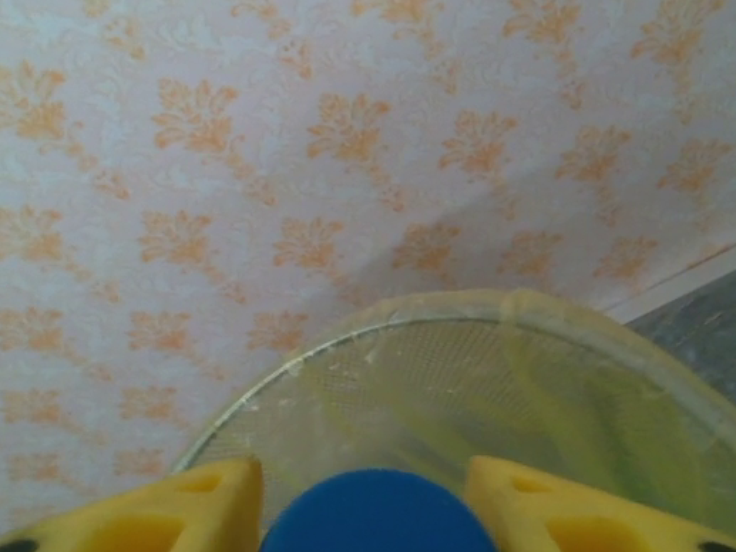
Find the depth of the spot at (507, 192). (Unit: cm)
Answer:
Its depth is about 42.1 centimeters.
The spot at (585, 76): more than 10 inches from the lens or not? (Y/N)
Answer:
Y.
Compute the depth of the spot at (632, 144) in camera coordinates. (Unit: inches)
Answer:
I'd estimate 16.3 inches.
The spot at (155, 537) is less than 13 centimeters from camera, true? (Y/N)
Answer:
Y.
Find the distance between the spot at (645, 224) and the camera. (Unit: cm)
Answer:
I'd estimate 47.0 centimeters.
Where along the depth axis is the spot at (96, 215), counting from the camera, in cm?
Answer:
Estimated at 36.7 centimeters.
